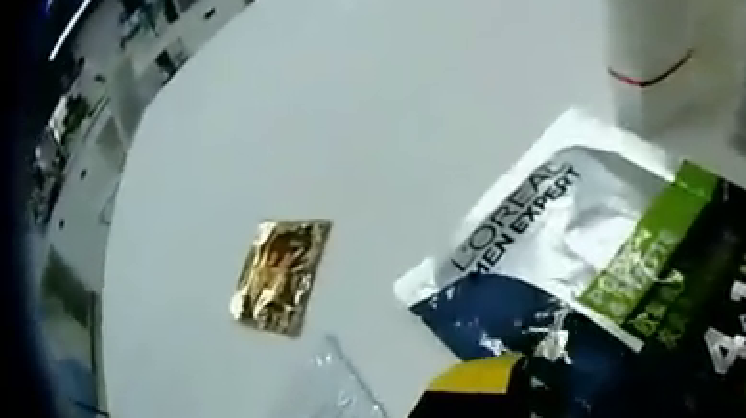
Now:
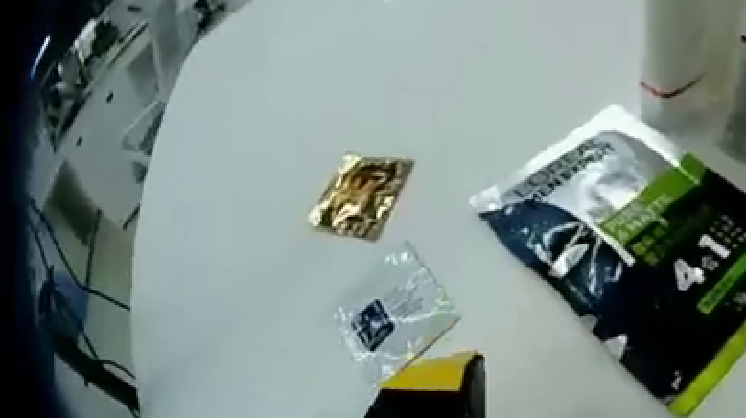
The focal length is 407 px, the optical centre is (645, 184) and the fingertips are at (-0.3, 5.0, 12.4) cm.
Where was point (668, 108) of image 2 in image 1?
[650, 101]
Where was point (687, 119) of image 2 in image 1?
[679, 114]
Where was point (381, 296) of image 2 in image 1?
[311, 417]
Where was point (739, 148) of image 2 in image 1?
out of view
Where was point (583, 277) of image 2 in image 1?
[570, 383]
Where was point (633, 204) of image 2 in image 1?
[623, 254]
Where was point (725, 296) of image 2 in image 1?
out of view
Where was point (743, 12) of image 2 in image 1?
out of view
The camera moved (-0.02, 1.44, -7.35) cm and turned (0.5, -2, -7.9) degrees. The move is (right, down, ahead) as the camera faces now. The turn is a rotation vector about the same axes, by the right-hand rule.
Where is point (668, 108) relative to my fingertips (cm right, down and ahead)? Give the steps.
Match in image 1: (650, 101)
Lens distortion: small
With the camera's turn undone = (650, 101) rotated by (-0.5, 2, 7.9) degrees = (675, 107)
Shift in x = 675 - 668 = 7 px, too small to triangulate
Depth ~ 24.5 cm
Right of the camera = (x - centre x) * depth / focal length = (668 - 645) * 24.5 / 407 = 1.4 cm
Down from the camera = (y - centre y) * depth / focal length = (108 - 184) * 24.5 / 407 = -4.6 cm
From the fingertips = (right, down, depth) - fingertips = (1.4, -4.6, 24.5) - (-0.3, 5.0, 12.4) = (1.7, -9.6, 12.1) cm
If I closed now, would that point be between the fingertips? no
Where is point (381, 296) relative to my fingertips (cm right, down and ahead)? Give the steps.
Match in image 1: (311, 417)
Lens distortion: too large to triangulate
Depth ~ 17.8 cm
Right of the camera ~ -14.2 cm
Down from the camera ~ 6.0 cm
From the fingertips = (right, down, depth) - fingertips = (-14.2, 6.0, 17.8) - (-0.3, 5.0, 12.4) = (-13.9, 1.0, 5.4) cm
If I closed now, would that point be between the fingertips? no
